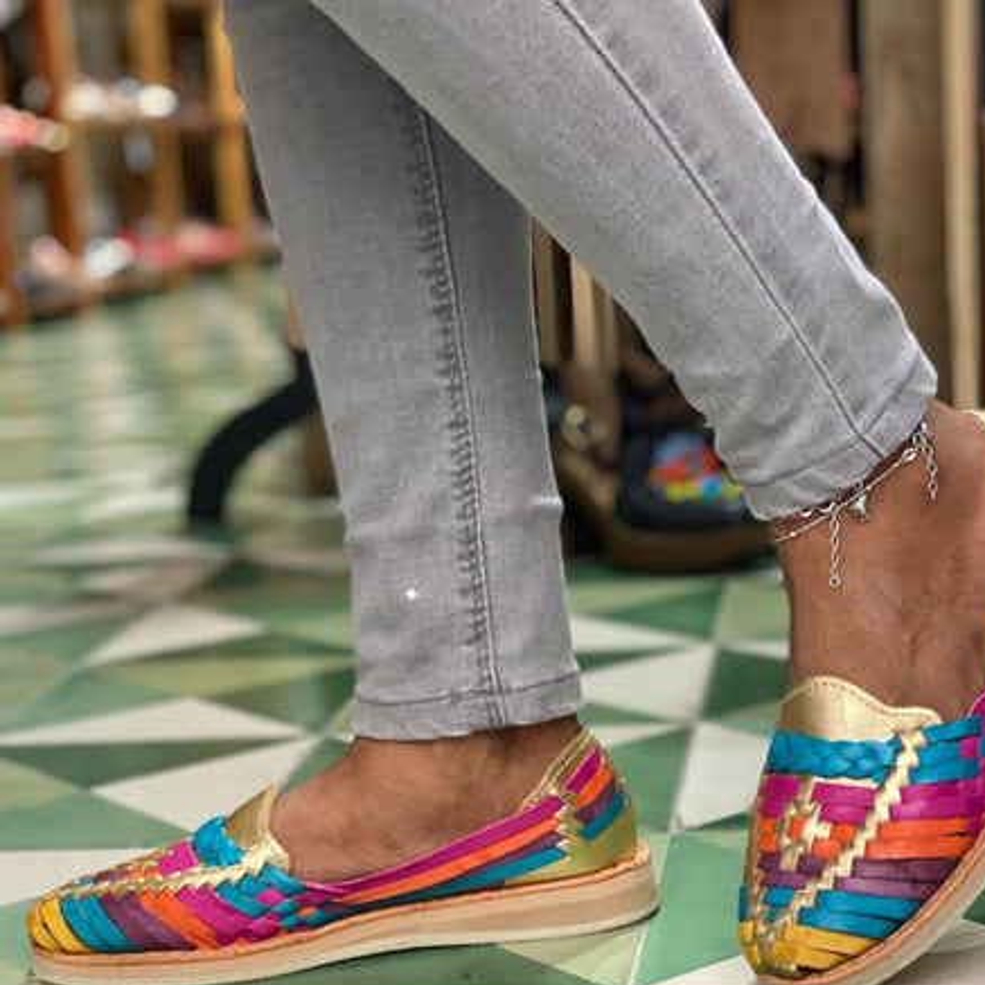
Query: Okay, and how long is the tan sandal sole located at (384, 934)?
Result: I'd say 251 millimeters.
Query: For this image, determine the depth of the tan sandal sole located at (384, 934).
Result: Close to 1168 millimeters.
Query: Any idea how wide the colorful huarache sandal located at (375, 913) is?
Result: Something like 75 millimeters.
